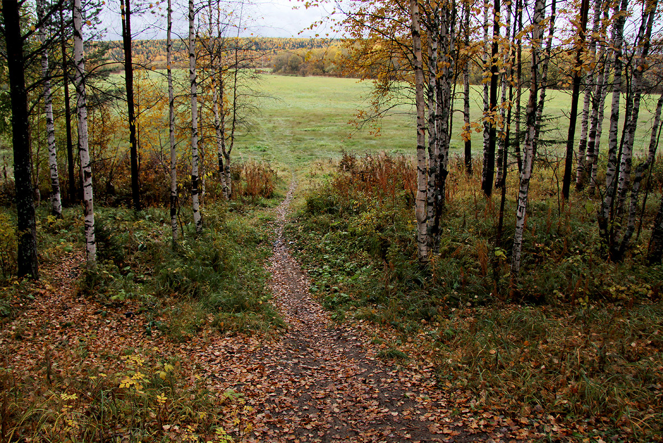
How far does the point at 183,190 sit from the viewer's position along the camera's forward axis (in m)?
17.2

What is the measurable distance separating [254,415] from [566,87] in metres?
9.56

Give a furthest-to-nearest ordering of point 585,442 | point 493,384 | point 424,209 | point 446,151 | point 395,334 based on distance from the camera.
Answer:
point 446,151, point 424,209, point 395,334, point 493,384, point 585,442

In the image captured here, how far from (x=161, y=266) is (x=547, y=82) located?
10601 mm

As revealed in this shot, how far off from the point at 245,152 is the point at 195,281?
959 inches

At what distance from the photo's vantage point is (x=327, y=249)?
1173 cm

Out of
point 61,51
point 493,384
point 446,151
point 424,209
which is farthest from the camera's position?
point 61,51

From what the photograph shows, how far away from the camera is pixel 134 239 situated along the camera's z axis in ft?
32.7

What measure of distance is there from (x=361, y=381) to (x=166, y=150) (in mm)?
15590

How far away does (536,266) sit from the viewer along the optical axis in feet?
28.5

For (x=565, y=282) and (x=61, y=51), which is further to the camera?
(x=61, y=51)

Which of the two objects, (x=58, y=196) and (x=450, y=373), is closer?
(x=450, y=373)

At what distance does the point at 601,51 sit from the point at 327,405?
11.3m

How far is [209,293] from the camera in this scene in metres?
8.48

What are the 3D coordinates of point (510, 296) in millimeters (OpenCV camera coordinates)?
(4075, 1695, 7828)

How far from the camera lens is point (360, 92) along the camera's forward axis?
58.4m

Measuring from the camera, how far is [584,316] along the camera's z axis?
6727 millimetres

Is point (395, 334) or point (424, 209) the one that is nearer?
point (395, 334)

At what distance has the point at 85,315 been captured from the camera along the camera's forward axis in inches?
276

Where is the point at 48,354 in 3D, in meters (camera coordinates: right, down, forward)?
(-4.39, 2.07, 5.35)

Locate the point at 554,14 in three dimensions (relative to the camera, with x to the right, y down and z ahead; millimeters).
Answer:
(4554, -4221, 7035)

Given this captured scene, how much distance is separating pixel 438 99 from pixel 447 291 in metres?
4.89

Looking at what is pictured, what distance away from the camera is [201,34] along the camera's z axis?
15023 millimetres
